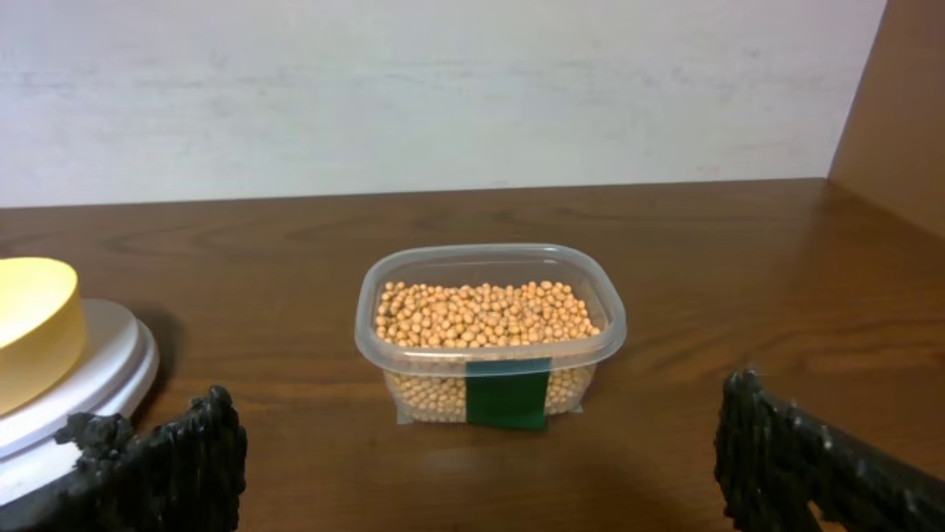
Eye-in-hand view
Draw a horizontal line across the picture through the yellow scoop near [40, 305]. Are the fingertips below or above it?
below
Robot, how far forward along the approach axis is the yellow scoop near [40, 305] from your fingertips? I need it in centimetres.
17.2 cm
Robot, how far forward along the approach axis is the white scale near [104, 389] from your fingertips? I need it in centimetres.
15.2 cm
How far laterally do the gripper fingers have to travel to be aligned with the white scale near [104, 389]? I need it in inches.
left: 8.6 in
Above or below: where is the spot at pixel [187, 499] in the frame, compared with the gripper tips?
below
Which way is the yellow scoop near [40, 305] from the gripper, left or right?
left
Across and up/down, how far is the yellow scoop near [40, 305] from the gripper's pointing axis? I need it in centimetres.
left: 25.5 cm; down: 6.8 cm
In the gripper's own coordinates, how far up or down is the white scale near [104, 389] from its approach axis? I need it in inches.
down: 4.5 in
